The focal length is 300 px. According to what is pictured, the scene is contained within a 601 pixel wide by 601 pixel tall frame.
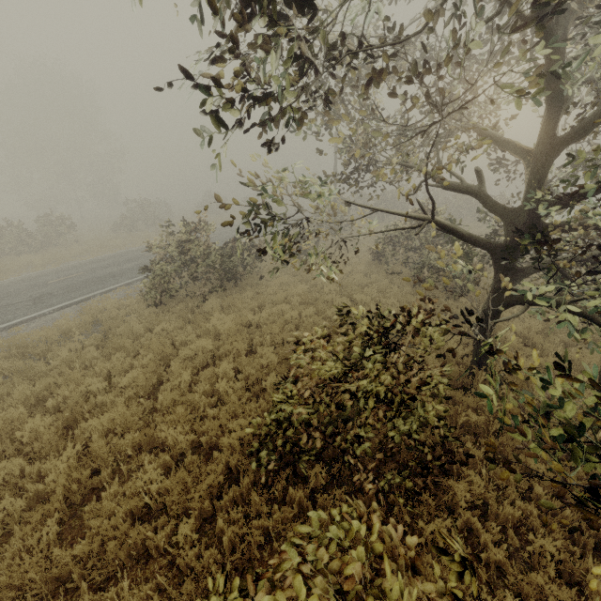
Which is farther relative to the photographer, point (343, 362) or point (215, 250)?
point (215, 250)

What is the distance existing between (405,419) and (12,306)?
1562cm

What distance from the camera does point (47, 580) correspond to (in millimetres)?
3854

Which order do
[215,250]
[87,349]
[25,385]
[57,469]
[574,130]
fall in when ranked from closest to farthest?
[574,130]
[57,469]
[25,385]
[87,349]
[215,250]

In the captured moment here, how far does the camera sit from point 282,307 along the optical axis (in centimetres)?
1064

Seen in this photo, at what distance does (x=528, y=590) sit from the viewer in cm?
355

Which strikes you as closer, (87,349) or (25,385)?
(25,385)

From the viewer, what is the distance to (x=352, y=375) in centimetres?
430

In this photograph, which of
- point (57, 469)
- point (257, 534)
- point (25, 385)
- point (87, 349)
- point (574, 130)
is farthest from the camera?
point (87, 349)

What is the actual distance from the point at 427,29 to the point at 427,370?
4.18m

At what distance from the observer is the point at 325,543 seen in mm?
2309

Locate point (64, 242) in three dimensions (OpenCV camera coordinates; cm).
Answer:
(-1983, -485, 2523)

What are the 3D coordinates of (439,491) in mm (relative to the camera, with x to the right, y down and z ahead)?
(2177, 2983, 4691)

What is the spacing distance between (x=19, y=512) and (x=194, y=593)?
10.7 ft

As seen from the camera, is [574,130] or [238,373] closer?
[574,130]

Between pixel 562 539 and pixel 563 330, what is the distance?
743cm

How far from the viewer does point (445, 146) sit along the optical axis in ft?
12.3

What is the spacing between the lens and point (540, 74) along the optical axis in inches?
134

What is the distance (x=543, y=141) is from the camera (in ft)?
16.5

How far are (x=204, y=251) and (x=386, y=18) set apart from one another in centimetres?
980

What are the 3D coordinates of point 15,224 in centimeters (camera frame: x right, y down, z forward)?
(-1990, -528, 2098)

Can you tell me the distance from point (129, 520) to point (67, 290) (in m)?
13.1

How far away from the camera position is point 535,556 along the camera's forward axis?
389 cm
